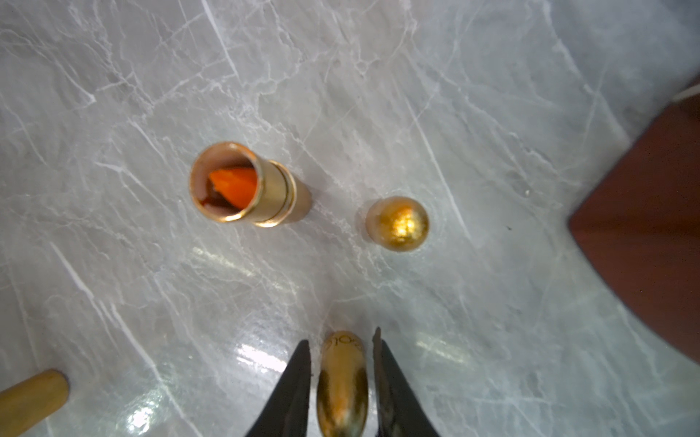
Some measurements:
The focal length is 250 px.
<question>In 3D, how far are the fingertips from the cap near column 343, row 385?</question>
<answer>Approximately 1.7 cm.</answer>
